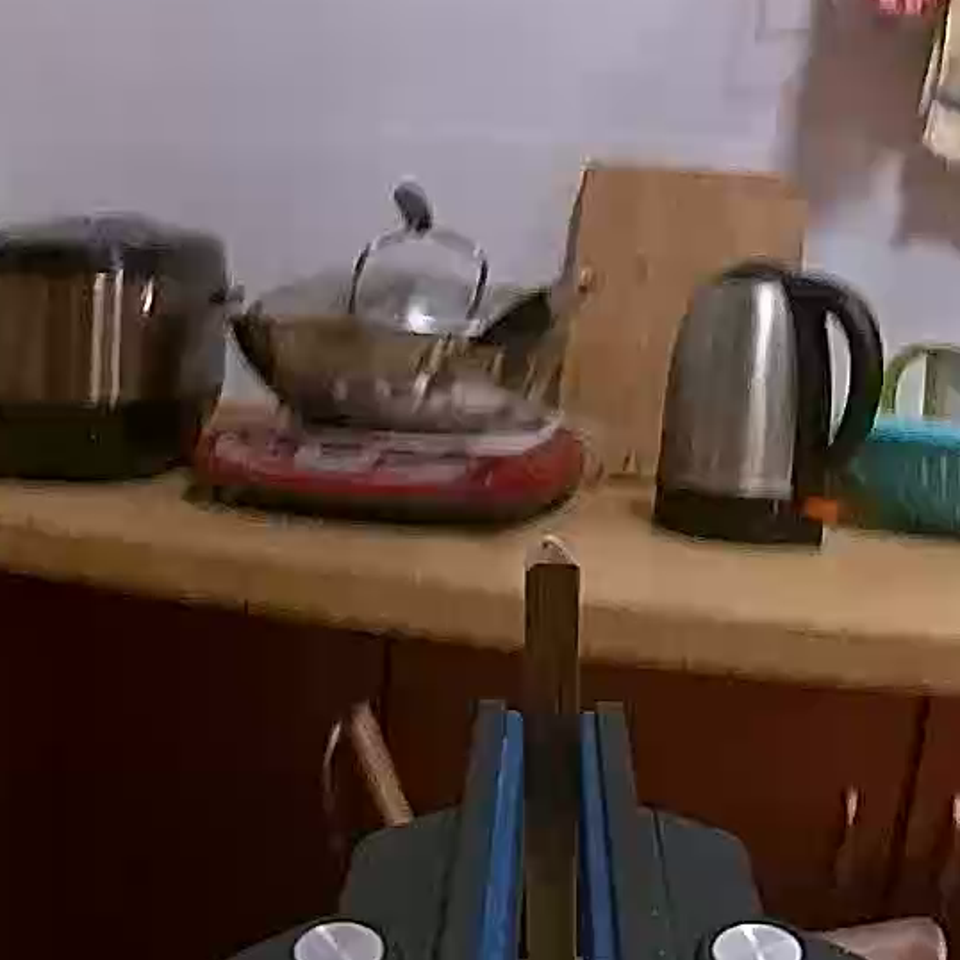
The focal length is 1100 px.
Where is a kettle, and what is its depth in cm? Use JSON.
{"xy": [753, 454], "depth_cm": 88.7}
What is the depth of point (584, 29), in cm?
122.9
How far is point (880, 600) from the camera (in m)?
0.74
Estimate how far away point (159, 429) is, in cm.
97.8
